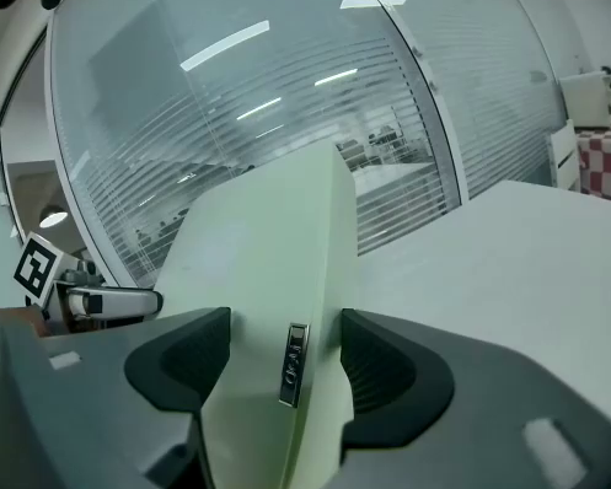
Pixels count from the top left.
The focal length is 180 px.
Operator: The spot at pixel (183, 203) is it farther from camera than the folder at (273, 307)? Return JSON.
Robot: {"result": true}
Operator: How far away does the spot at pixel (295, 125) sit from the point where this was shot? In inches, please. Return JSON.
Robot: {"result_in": 14.0}
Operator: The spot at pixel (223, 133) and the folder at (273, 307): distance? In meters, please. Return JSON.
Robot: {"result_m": 0.410}
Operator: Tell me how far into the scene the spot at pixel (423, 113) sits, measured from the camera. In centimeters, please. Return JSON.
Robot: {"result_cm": 35.2}
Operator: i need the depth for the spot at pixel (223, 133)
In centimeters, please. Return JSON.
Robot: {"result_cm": 34.5}
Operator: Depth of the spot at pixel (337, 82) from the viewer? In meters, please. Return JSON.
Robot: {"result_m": 0.322}
